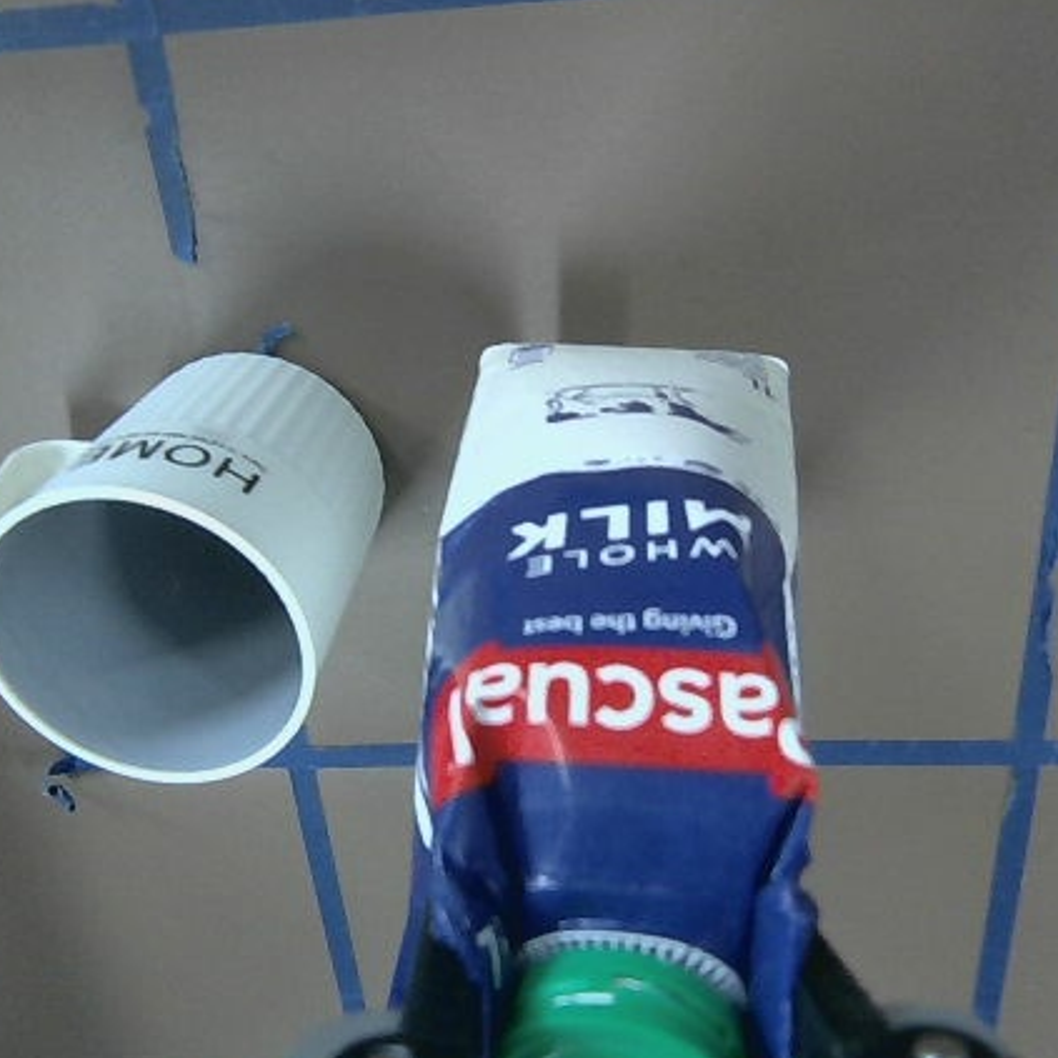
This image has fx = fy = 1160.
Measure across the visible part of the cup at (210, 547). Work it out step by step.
Actual size ≈ 11.9 cm
Opposite edges: (16, 711), (361, 421)
Size in the image = √((361 - 16)² + (711 - 421)²) = 451 px
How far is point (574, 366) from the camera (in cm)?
23.6
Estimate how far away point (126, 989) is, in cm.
47.5
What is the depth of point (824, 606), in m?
0.358
